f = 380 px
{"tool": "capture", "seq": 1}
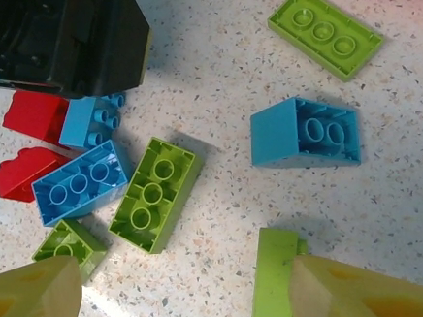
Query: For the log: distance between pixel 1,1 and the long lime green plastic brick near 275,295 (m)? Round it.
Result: about 0.18 m
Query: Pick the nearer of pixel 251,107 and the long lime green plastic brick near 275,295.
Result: the long lime green plastic brick near 275,295
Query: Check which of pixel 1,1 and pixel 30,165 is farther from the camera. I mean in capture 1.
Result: pixel 30,165
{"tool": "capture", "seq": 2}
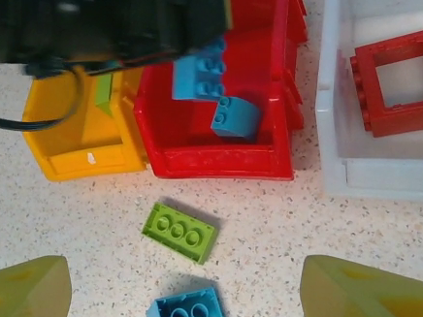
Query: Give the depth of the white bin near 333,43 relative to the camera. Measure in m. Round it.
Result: about 0.25 m
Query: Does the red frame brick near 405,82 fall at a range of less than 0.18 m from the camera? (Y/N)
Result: N
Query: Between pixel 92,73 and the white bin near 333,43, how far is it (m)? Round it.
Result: about 0.16 m
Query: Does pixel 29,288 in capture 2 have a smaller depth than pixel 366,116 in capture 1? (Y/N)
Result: Y
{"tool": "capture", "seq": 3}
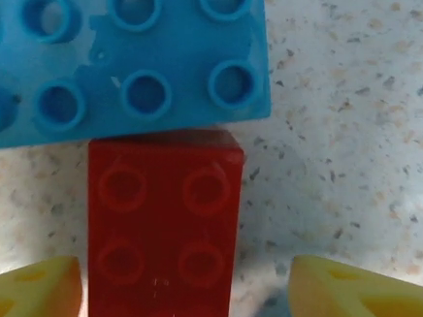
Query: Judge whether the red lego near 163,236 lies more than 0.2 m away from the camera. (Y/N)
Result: N
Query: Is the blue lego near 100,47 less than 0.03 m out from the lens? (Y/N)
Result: N
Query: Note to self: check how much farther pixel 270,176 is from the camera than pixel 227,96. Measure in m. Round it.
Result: about 0.03 m
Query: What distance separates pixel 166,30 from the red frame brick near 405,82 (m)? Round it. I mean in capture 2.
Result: about 0.22 m
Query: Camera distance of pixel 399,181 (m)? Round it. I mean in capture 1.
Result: about 0.22 m
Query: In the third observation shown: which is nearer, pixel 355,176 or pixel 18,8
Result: pixel 18,8
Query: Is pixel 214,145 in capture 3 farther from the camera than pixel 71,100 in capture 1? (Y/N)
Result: N
